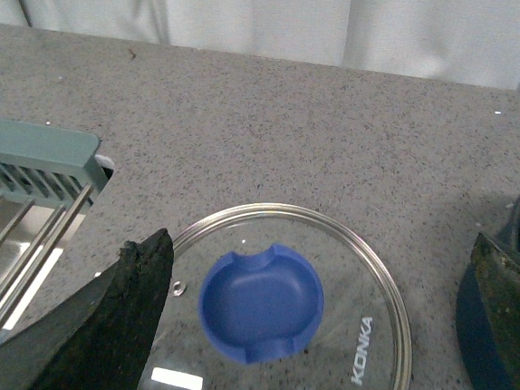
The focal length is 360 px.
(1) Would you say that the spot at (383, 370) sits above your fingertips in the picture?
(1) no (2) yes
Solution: (1)
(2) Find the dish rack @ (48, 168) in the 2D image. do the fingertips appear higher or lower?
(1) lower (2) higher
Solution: (1)
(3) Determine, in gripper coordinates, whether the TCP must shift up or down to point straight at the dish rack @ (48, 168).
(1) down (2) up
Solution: (1)
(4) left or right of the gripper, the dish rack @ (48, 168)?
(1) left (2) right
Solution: (1)
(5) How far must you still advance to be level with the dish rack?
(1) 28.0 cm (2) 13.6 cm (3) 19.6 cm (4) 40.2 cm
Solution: (3)
